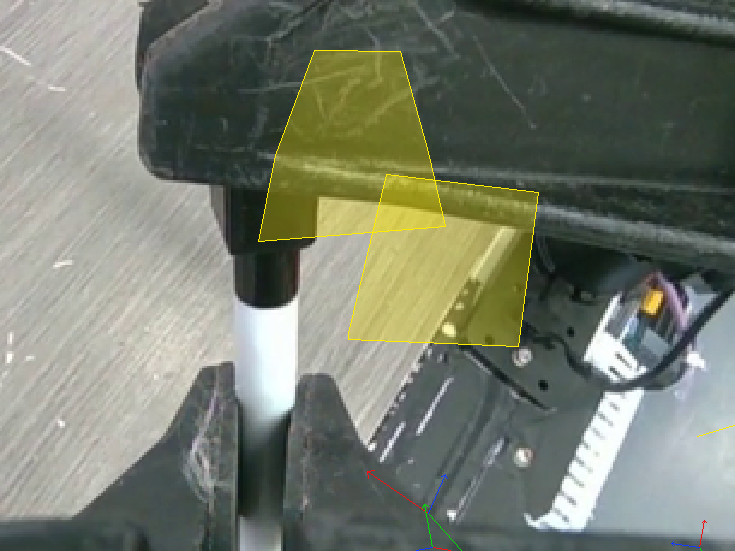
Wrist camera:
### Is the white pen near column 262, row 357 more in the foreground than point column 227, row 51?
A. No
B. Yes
A

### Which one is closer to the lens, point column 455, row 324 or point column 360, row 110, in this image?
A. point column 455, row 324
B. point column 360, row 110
B

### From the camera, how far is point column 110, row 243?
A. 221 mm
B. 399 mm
B

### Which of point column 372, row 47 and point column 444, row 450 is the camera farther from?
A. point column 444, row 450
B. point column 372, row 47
A

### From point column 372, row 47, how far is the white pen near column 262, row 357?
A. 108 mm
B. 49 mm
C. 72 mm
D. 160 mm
B

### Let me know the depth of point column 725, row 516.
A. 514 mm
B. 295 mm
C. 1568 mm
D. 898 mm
A

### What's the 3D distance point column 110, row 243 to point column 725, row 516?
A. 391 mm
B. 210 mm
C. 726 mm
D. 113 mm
A

